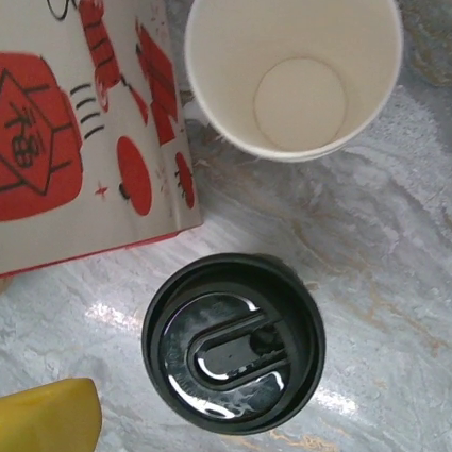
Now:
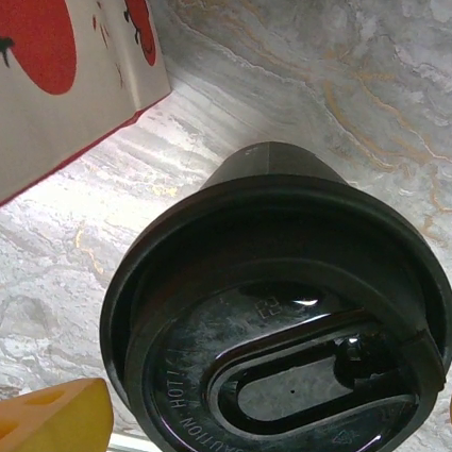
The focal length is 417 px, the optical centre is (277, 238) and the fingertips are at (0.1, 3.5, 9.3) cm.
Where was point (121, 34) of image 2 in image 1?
[175, 193]
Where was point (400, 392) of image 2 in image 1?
[282, 358]
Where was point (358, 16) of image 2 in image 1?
[312, 183]
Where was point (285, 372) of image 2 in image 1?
[226, 343]
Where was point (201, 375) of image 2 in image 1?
[187, 344]
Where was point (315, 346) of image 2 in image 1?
[240, 328]
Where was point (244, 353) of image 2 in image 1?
[207, 332]
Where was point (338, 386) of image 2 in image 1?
[252, 353]
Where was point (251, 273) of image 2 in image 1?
[212, 289]
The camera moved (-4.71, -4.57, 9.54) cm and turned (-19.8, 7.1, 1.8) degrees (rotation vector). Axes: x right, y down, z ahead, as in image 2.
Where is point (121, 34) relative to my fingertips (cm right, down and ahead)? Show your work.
Same point in image 1: (175, 193)
Lens distortion: small
Without the rotation = (175, 193) rotated by (19.8, -7.1, -1.8) degrees = (99, 34)
Shift in x = 99 - 121 = -22 px
Pixels from centre = 99 - 277 = -178 px
Depth = (focal length * move right - pixels from centre * move ahead) / shift = (417 * (-4.71) - (-178) * 9.54) / (-22) = (-1964.07 - (-1698.12)) / (-22) = -265.95 / (-22) = 12.1 cm
Right of the camera ≈ -4.6 cm
Down from the camera ≈ -6.0 cm
Offset = (right, down, depth) - fingertips = (-4.6, -6.0, 12.1) - (0.1, 3.5, 9.3) = (-4.7, -9.5, 2.8) cm
If I closed now, would that point be between the fingertips? no
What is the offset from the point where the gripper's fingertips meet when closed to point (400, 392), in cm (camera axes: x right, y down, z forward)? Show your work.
Same point in image 1: (282, 358)
Lens distortion: small
Without the rotation = (282, 358) rotated by (19.8, -7.1, -1.8) degrees = (232, 211)
Shift in y = 211 - 392 = -181 px
Pixels from centre = 211 - 238 = -27 px
Depth = (focal length * move down - pixels from centre * move ahead) / shift = (417 * (-4.57) - (-27) * 9.54) / (-181) = (-1905.69 - (-257.58)) / (-181) = -1648.11 / (-181) = 9.1 cm
Right of the camera = (x - centre x) * depth / focal length = (400 - 277) * 9.1 / 417 = 2.7 cm
Down from the camera = (y - centre y) * depth / focal length = (392 - 238) * 9.1 / 417 = 3.4 cm
Offset = (right, down, depth) - fingertips = (2.7, 3.4, 9.1) - (0.1, 3.5, 9.3) = (2.6, -0.1, -0.2) cm
If I closed now, would that point be between the fingertips? maybe
